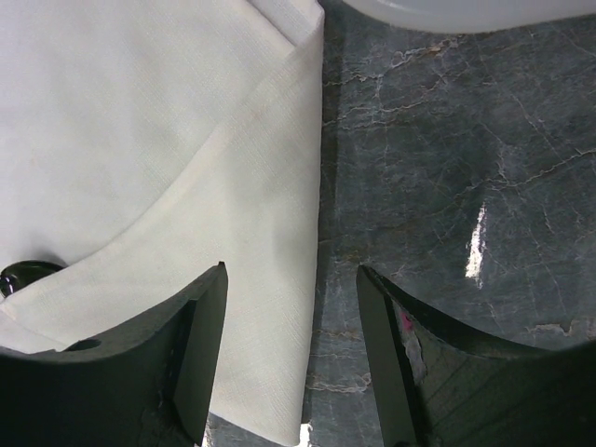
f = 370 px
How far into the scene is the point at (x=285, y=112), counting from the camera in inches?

around 6.0 inches

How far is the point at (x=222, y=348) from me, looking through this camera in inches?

around 8.2 inches

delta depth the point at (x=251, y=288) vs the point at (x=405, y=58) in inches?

around 1.7 inches

